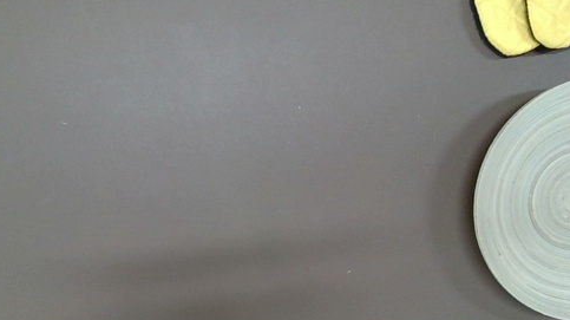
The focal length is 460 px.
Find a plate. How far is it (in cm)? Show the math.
Pixel: (544, 180)
Opposite edges: (542, 93), (542, 313)
Size in the image = 313 - 93 = 220 px
True size ~ 26.6 cm
Depth = focal length * true size / size in the image = 460 * 26.6 / 220 = 55.6 cm
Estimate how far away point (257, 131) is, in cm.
54.7
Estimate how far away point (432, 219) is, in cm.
56.9
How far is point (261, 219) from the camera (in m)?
0.560
